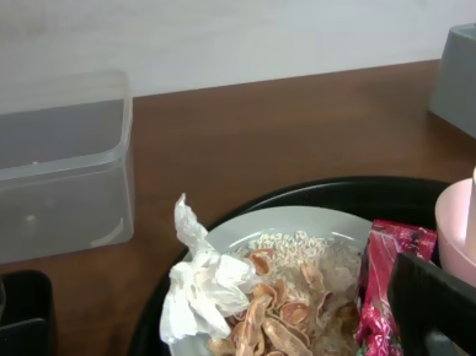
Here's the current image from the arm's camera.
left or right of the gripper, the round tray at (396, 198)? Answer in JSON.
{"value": "right"}
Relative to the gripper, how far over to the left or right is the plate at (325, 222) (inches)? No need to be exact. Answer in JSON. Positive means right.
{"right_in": 4}
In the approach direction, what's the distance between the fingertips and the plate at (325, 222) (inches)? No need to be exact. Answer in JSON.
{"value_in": 8}
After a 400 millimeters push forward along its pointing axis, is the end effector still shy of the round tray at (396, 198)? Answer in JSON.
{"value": false}
